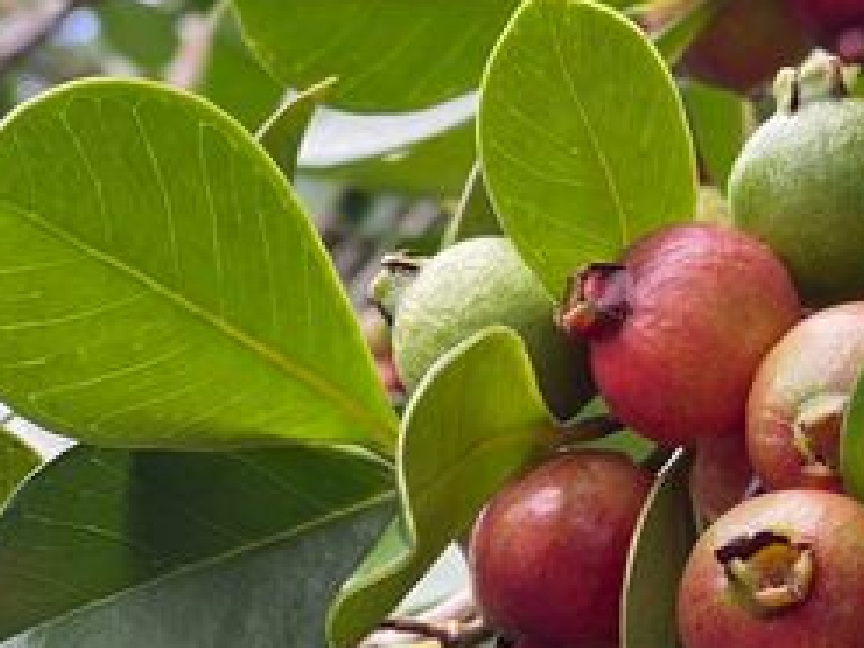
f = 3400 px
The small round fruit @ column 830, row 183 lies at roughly 40.6 cm from the camera.
